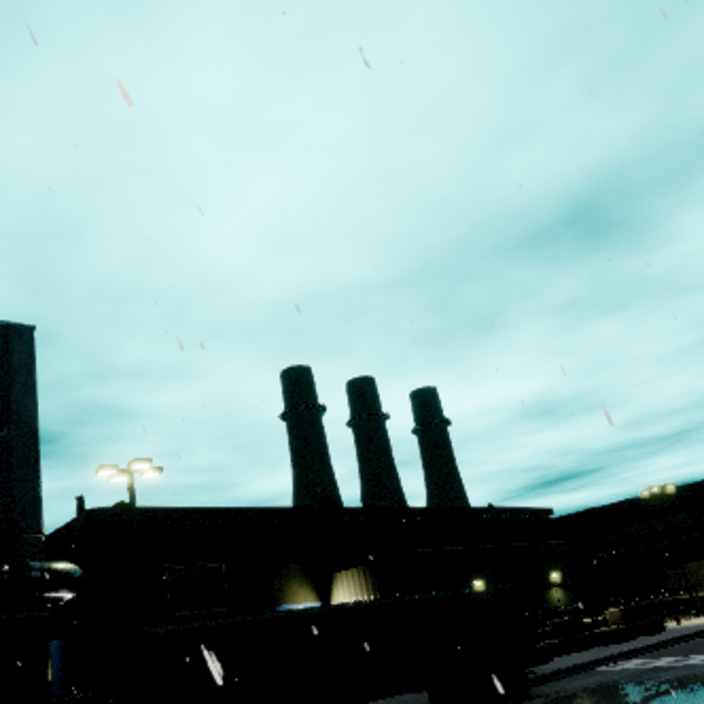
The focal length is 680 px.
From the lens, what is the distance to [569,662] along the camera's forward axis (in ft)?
104

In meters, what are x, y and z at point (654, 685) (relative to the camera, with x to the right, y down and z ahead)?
(9.97, 11.36, 22.57)

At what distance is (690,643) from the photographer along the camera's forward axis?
35.5 m

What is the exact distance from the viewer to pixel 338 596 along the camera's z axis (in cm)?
3931

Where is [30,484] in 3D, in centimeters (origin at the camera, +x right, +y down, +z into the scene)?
(-1065, 449, 2097)

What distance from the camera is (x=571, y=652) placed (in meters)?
36.6

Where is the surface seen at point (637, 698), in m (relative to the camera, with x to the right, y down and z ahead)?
(8.57, 10.73, 20.46)

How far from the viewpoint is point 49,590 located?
1896cm

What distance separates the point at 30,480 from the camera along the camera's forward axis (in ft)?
69.0

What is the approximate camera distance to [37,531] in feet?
67.1

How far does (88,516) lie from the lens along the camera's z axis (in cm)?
3188

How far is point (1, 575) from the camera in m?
18.0
